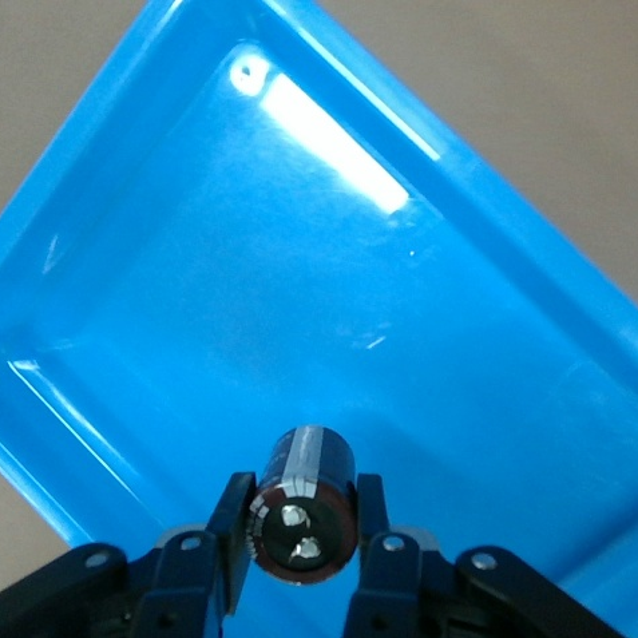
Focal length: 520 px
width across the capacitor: 2.7cm.
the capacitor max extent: 4.8cm.
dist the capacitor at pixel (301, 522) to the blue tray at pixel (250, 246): 14.9cm.
